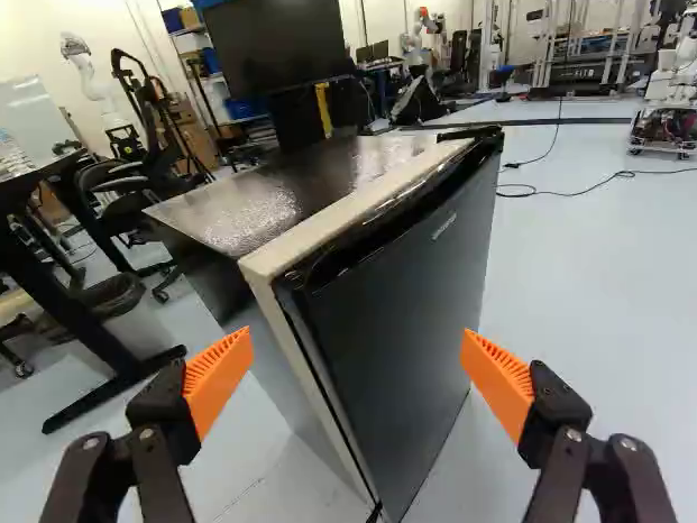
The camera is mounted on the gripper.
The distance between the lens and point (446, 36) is 695.9 cm.
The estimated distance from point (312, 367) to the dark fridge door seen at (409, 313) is 13.6 cm.
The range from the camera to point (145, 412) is 10.6 cm.
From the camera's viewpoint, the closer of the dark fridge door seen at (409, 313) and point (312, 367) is point (312, 367).
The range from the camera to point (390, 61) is 582.4 cm.
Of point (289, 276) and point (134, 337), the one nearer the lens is point (289, 276).
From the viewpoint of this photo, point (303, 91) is 362.2 cm away.
